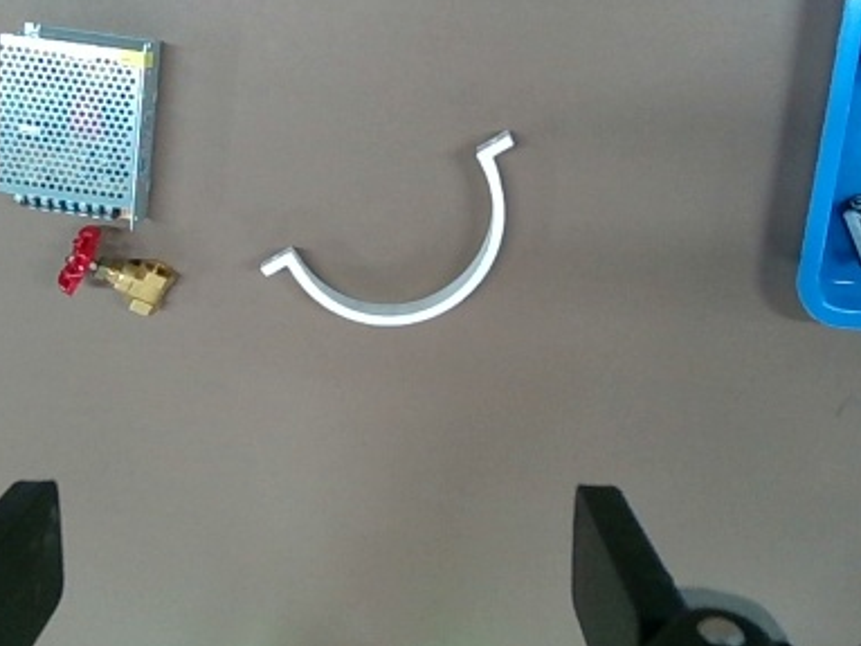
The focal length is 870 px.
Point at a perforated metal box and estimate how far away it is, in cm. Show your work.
Position in the image: (77, 91)
Edge pixels: (67, 212), (81, 32)
Apparent span = √((81 − 67)² + (212 − 32)²) = 181 px
Physical span ≈ 12.4 cm
Depth = focal length × physical span ÷ apparent span = 870 × 12.4 ÷ 181 = 59.6 cm
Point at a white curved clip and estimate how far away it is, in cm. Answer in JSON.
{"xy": [387, 316], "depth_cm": 62.4}
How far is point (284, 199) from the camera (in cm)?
63.1
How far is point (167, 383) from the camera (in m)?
0.668
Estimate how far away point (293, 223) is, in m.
0.634
